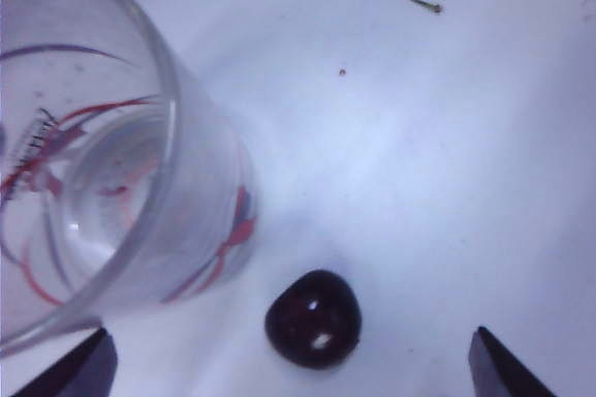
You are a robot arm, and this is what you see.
the dark glossy cherry @ (313,319) forward distance from tips along the approach axis	3.1 centimeters
